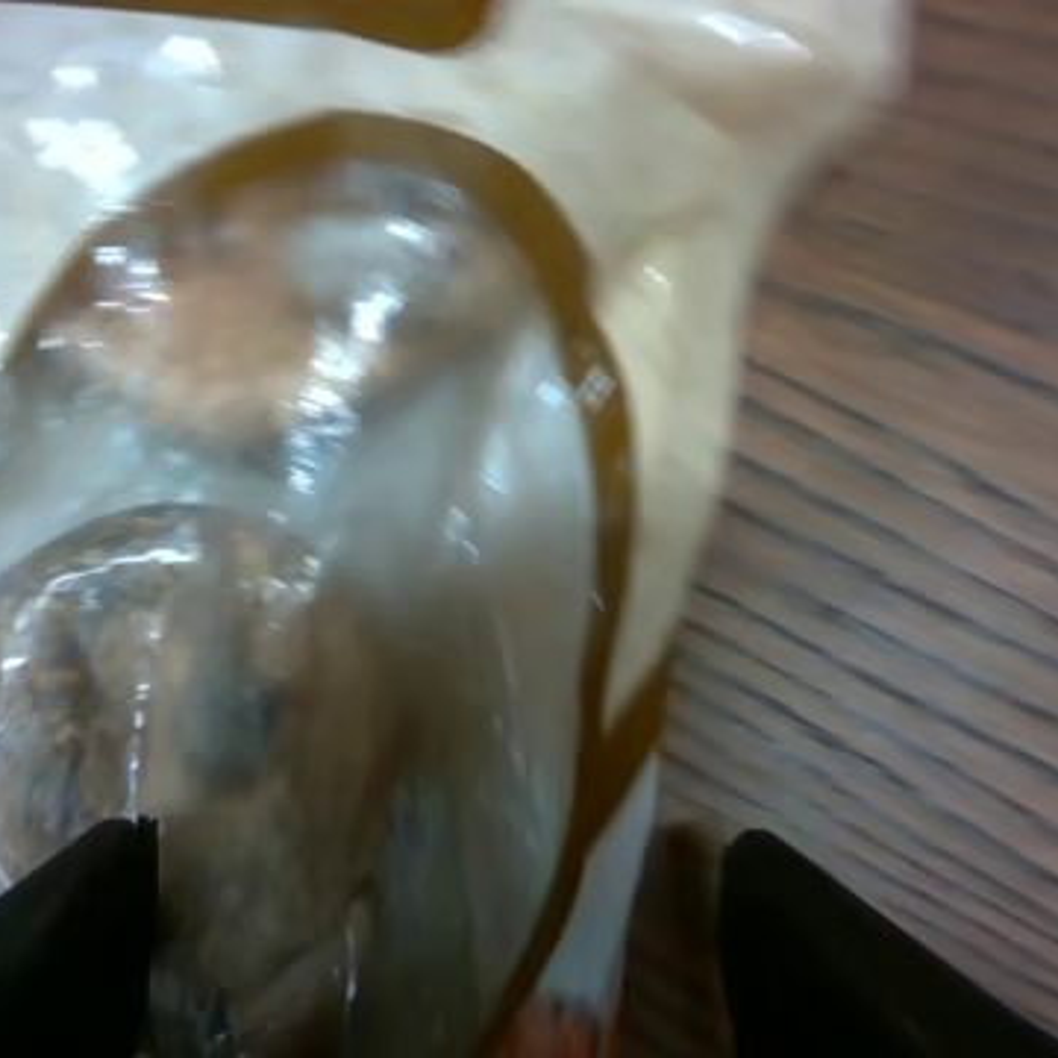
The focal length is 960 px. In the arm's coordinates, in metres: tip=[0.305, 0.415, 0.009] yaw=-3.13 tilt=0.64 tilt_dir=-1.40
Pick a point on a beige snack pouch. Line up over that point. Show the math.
Beige snack pouch: at (145, 456)
Where the gripper would land: (463, 852)
Offset right in the image ≈ -0.041 m
Offset up in the image ≈ 0.047 m
Image right, in the arm's axes = (cos(yaw), sin(yaw)) = (cos(-3.13), sin(-3.13)) = (-1.000, -0.012)
Image up, in the arm's axes = (-sin(yaw), cos(yaw)) = (0.012, -1.000)
Move = offset right × image right + offset up × image up = -0.041 × (-1.000, -0.012) + 0.047 × (0.012, -1.000) = (0.042, -0.047) m
Target = tip + move = (0.305, 0.415) + (0.042, -0.047) = (0.347, 0.368) m
Distance to move = √(0.042² + (-0.047)²) = 0.063 m
Lined up already (within 0.02 m)? 0.063 ≥ 0.02, so no
